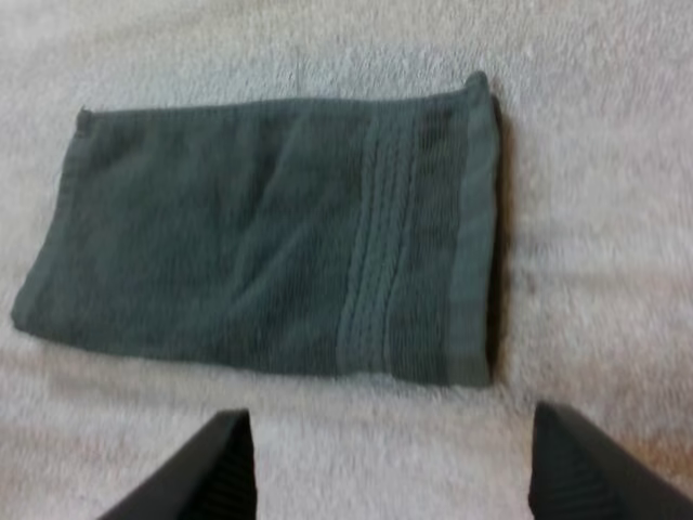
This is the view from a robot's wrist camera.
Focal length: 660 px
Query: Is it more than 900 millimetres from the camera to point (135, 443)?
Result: No.
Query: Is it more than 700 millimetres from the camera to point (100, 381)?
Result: No.
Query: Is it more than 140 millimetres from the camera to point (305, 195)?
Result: Yes.
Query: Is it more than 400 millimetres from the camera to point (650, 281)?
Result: No.
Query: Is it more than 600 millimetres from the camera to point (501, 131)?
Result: No.
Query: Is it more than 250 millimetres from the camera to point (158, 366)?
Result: Yes.
